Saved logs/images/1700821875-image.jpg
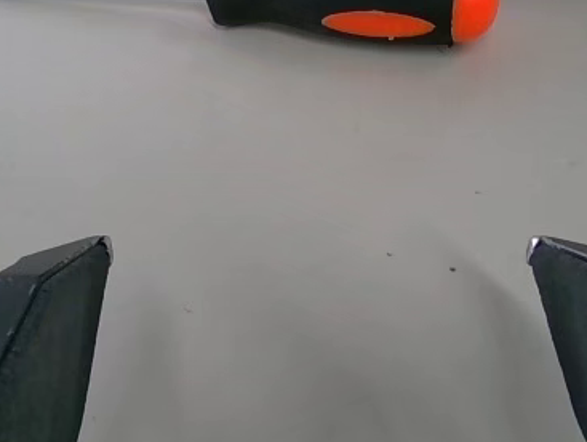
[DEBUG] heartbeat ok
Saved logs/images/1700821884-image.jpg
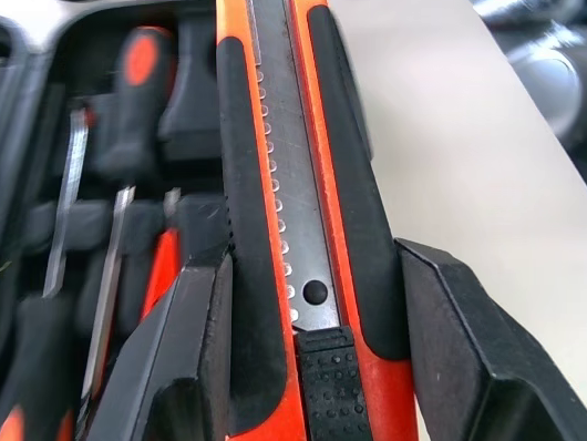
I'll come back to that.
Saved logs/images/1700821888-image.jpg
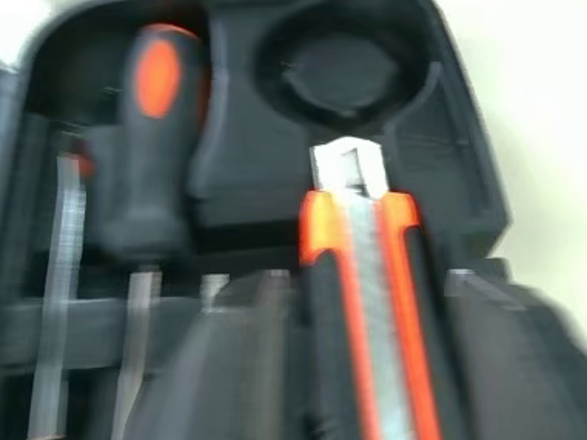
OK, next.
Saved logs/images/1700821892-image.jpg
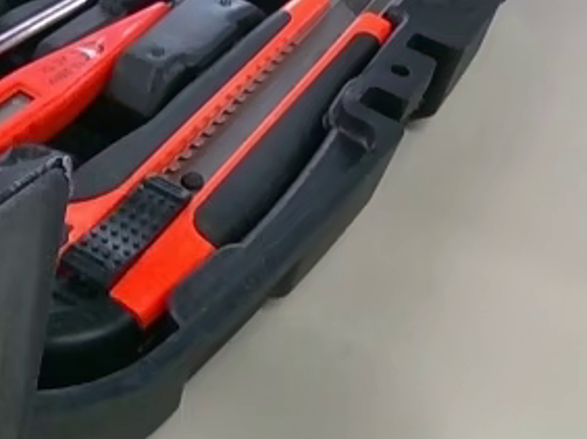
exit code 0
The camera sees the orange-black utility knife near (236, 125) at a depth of 192 millimetres.
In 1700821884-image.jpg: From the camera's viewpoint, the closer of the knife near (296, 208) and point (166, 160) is the knife near (296, 208).
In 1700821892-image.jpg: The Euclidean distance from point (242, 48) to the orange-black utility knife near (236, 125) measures 27 millimetres.
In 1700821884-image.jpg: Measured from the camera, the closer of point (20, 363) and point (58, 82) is point (20, 363).
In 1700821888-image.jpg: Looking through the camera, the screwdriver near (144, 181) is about 178 millimetres away.
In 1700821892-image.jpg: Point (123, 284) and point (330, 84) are 78 millimetres apart.
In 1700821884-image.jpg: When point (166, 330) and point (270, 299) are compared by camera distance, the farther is point (270, 299).
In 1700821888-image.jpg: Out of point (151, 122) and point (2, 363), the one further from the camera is point (151, 122).
